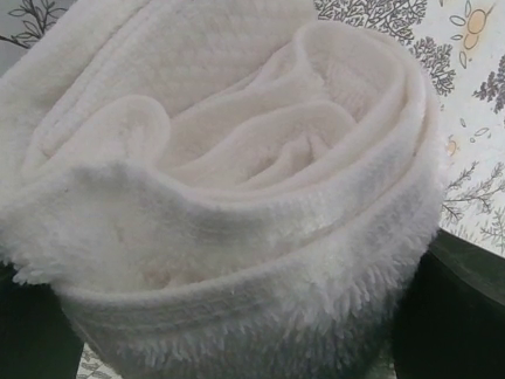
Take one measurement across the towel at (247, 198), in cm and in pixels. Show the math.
True span ~ 10.0 cm
Endpoints: (64, 15), (387, 338)
Apparent span = sqrt((387 - 64)**2 + (338 - 15)**2) = 457 px
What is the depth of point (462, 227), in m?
0.270
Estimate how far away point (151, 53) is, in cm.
12.0
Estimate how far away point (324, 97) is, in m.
0.109
